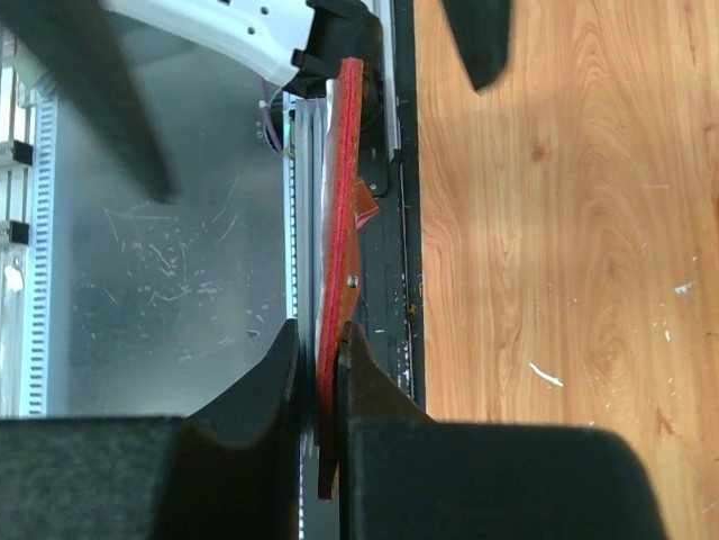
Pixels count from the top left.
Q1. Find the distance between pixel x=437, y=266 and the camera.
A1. Roughly 479 mm from the viewpoint.

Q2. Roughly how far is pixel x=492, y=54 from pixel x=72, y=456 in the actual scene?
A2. Looks like 110 mm.

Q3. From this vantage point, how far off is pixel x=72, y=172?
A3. I'd say 619 mm.

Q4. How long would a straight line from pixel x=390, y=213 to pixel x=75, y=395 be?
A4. It comes to 445 mm.

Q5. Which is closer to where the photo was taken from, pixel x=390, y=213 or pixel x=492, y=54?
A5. Looks like pixel x=492, y=54.

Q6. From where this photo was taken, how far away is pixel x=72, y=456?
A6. Around 32 mm.

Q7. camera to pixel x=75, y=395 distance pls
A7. It's 583 mm away.

